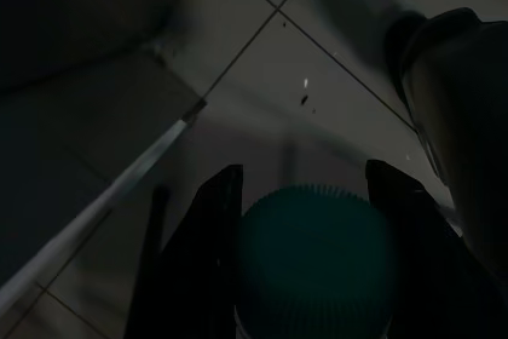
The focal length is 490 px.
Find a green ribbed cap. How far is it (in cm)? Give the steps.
Location: (316, 259)
Opposite edges: (238, 276), (395, 279)
Size in the image = √((395 - 238)² + (279 - 276)²) = 157 px
Real size ≈ 2.5 cm
Distance = focal length · real size / size in the image = 490 · 2.5 / 157 = 7.8 cm
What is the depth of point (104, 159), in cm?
40.5
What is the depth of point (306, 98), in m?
0.643
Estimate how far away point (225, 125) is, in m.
0.662
